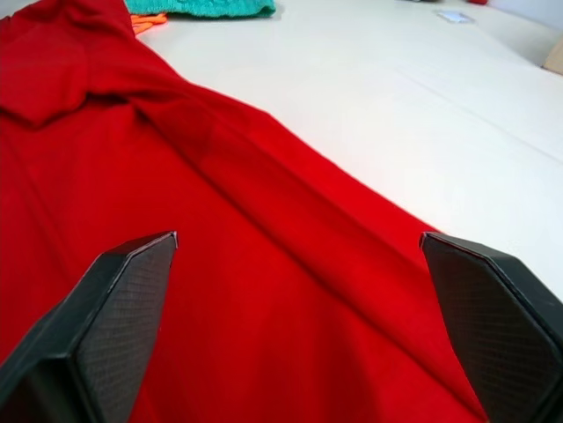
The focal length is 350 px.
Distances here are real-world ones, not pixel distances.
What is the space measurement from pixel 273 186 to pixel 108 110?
0.428 ft

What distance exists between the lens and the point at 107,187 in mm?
188

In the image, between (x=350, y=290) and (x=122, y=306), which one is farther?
(x=350, y=290)

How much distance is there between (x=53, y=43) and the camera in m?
0.270

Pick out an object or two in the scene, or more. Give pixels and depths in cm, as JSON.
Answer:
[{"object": "cloth", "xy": [221, 265], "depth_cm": 16.0}]

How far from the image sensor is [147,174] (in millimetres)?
199

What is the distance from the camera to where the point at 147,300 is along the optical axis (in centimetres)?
8.0

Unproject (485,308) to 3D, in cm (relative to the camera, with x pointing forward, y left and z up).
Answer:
(7.1, -4.2, -2.0)

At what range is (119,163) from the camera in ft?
0.662

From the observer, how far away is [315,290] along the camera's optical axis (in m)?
0.154

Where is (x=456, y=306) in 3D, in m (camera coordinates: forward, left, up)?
(0.083, -0.042, -0.023)

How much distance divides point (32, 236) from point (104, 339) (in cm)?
13.4

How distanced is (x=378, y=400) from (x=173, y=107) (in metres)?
0.197

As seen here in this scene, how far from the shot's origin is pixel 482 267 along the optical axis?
7.2 centimetres

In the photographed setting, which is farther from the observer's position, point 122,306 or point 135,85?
point 135,85

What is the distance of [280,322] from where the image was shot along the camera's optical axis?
14.3cm

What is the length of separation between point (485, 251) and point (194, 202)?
0.478 feet

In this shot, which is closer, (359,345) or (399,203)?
(359,345)
